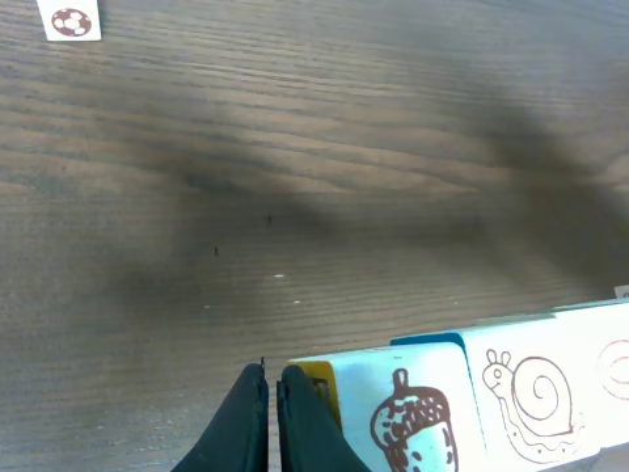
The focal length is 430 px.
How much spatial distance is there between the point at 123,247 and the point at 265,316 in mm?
85

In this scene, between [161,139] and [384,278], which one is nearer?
[161,139]

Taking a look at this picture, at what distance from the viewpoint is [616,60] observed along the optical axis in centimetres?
45.2

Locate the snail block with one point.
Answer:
(528,391)

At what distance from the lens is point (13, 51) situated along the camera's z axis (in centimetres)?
23.3

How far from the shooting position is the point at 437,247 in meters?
0.291

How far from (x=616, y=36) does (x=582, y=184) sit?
21.6cm

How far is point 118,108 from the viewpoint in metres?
0.244

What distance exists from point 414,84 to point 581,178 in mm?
160

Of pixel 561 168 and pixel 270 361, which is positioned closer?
pixel 270 361

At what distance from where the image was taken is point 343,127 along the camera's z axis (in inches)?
11.78

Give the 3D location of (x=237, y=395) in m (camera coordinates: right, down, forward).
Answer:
(-0.014, 0.029, 0.076)

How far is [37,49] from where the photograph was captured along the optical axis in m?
0.239

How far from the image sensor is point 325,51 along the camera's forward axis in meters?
0.318

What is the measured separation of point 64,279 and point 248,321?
96mm

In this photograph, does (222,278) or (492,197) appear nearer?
(222,278)

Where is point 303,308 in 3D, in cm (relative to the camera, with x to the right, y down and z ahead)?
(-0.7, 4.1, 24.3)

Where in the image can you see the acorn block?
(414,418)

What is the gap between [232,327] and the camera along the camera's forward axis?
0.738 ft
